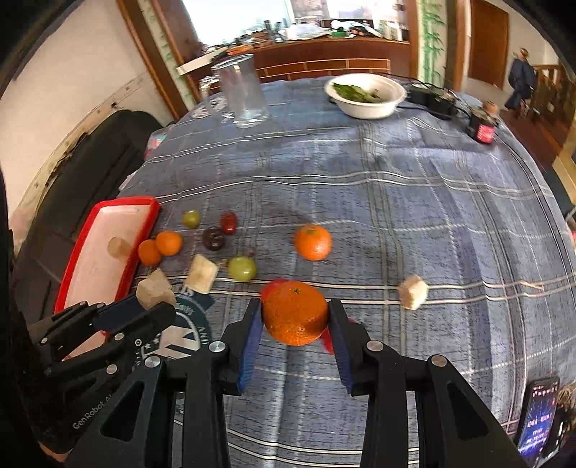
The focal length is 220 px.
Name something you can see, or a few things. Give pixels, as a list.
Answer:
- phone [540, 418]
- dark chair [90, 162]

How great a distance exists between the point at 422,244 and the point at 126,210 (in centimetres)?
47.7

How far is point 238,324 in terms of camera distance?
0.094 metres

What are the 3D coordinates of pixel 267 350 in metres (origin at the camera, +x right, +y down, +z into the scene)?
(-0.024, 0.094, 0.185)

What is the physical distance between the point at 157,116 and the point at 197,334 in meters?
1.714

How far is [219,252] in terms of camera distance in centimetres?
25.1

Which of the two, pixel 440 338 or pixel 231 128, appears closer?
pixel 440 338

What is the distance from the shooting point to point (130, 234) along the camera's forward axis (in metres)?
0.301

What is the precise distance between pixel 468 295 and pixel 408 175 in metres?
0.173

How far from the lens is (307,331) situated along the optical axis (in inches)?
4.05

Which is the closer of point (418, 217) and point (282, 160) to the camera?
point (418, 217)

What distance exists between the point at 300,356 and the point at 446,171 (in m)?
0.304

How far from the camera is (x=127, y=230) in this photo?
1.007ft

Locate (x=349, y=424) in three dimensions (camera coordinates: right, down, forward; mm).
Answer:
(47, 147, 137)

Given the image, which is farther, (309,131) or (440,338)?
(309,131)

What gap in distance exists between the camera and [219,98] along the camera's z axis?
52.8 cm

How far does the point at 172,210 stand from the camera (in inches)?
12.29

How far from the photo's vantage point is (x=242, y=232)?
0.258m
